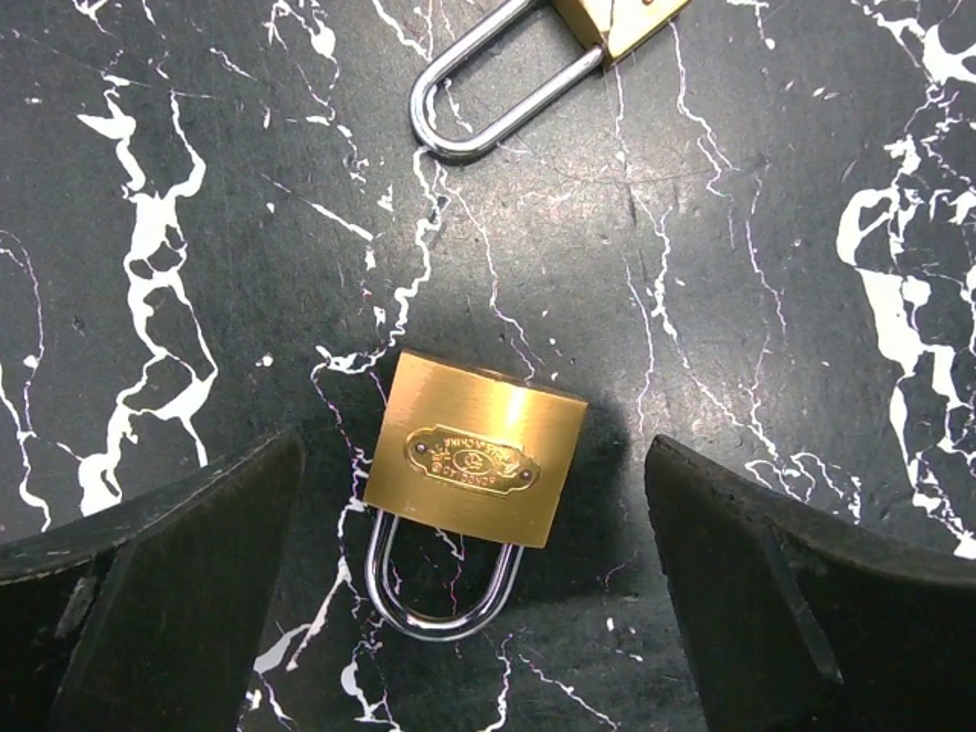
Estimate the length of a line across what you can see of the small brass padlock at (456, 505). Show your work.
True size: about 4.6 cm
Edge pixels: (368, 480), (548, 532)
Size in pixels = sqrt((548 - 368)^2 + (532 - 480)^2) = 187 px
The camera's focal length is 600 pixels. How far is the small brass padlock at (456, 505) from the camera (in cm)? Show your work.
Distance from the camera = focal length * true size / size in pixels = 600 * 4.6 / 187 = 14.8 cm
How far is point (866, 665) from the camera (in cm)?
6.4
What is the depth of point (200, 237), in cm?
15.2
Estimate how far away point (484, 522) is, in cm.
14.6
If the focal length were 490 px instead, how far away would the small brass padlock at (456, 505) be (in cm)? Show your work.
Distance from the camera = focal length * true size / size in pixels = 490 * 4.6 / 187 = 12.1 cm
